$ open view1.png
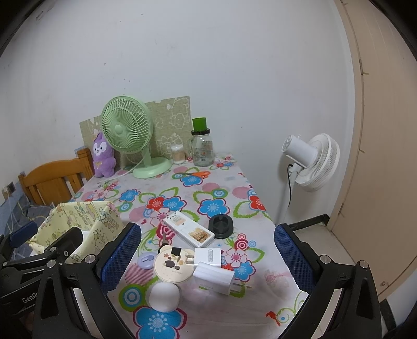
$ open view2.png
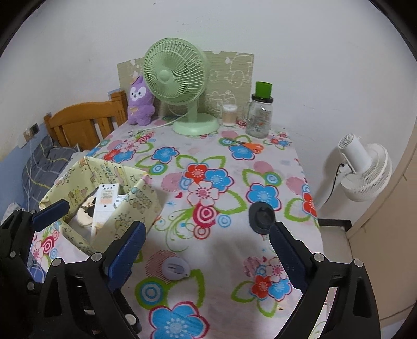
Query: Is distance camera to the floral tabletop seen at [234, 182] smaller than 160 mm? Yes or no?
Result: No
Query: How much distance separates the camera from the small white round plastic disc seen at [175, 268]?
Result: About 221 mm from the camera.
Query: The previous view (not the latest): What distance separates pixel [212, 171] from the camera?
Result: Roughly 598 mm from the viewpoint.
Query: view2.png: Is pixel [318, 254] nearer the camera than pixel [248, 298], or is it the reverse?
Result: Pixel [318, 254] is nearer the lens.
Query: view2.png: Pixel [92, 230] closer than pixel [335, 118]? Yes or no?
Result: Yes
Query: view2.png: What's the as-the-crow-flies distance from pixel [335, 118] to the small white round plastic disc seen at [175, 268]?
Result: I'd say 797 mm.
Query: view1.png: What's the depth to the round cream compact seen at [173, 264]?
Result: It's roughly 251 mm from the lens.
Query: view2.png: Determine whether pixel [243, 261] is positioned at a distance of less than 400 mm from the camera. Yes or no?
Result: Yes
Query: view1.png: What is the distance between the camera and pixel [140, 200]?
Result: Close to 460 mm.
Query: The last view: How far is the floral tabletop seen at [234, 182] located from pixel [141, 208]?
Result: About 215 mm.
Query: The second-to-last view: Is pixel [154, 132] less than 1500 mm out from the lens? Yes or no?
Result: Yes
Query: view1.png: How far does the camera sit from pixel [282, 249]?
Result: About 94 mm from the camera.
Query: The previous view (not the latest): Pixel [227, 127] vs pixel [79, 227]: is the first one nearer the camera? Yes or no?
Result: No
